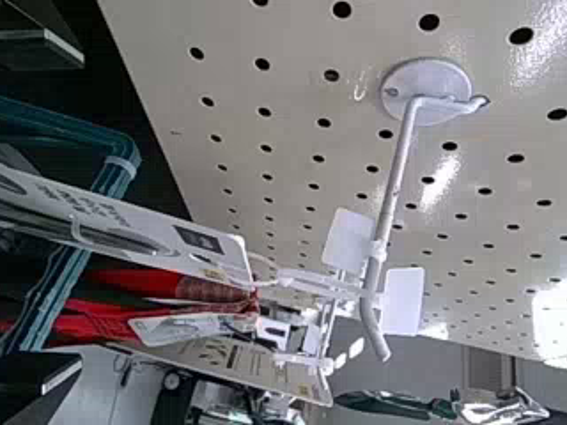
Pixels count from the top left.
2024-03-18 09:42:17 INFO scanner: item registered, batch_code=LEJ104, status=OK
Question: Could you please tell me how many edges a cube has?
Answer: A cube has 12 edges.

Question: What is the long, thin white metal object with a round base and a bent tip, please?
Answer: A display hook

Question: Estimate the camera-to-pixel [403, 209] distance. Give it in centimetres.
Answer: 23.7 cm.

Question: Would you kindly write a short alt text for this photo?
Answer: A tilted view of a store display with packaged goods hanging near a white metal hook.

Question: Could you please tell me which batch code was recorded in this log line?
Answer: The batch code recorded is LEJ104.

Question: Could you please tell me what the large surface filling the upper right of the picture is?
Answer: A white pegboard

